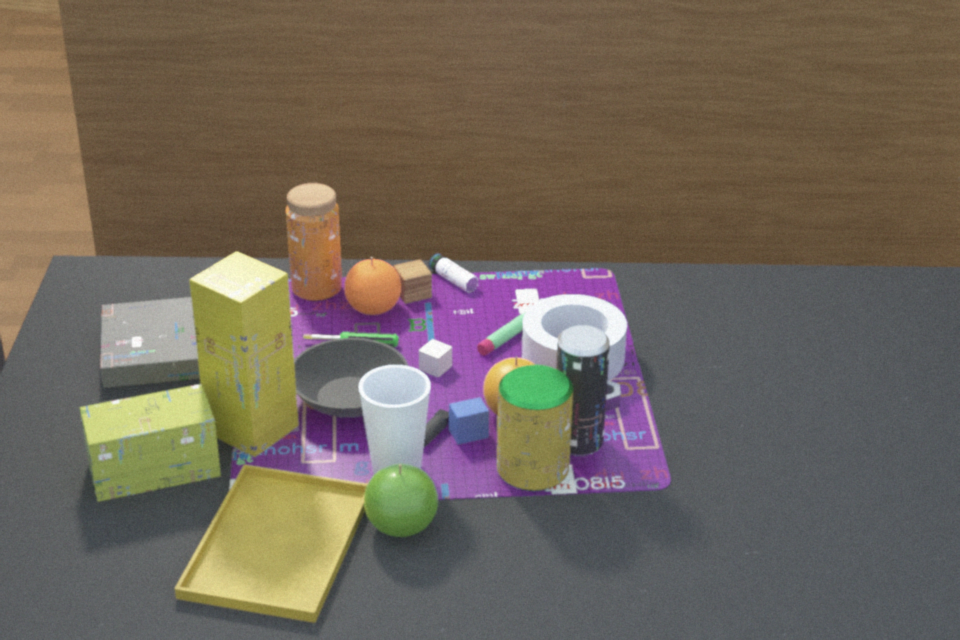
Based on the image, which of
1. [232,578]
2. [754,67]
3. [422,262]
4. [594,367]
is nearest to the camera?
[232,578]

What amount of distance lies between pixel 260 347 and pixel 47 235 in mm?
2267

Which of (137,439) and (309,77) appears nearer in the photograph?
(137,439)

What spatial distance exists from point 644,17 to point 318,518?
832 mm

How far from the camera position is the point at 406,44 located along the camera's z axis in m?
2.055

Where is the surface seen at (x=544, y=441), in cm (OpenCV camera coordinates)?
(6.4, 12.0, 156.7)

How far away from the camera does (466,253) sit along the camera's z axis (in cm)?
222.9

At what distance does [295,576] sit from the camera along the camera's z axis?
58.85 inches

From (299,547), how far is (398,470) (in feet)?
0.396

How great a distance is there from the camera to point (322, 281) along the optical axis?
1875 mm

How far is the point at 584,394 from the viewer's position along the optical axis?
63.16 inches

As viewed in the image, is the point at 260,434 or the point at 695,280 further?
the point at 695,280

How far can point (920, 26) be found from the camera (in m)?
2.033

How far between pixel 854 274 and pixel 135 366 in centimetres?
87.3

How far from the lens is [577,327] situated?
1613mm

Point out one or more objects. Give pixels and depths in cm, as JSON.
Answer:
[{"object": "block", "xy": [435, 358], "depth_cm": 175.6}, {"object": "can", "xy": [534, 427], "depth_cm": 155.6}]

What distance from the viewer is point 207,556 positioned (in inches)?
59.72

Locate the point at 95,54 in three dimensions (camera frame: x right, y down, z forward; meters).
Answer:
(-0.501, -0.346, 2.068)
